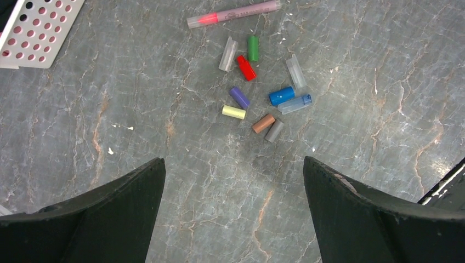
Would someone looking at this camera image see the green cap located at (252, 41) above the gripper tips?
Yes.
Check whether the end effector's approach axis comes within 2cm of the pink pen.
No
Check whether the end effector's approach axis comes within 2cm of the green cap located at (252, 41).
No
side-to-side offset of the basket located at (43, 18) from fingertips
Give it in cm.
21.9cm to the left, approximately.
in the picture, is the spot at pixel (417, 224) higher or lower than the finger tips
In the picture, the spot at pixel (417, 224) appears lower than the finger tips.
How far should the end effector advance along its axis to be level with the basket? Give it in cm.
I'd say 19.4cm.
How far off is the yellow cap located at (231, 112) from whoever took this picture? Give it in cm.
31.4cm.
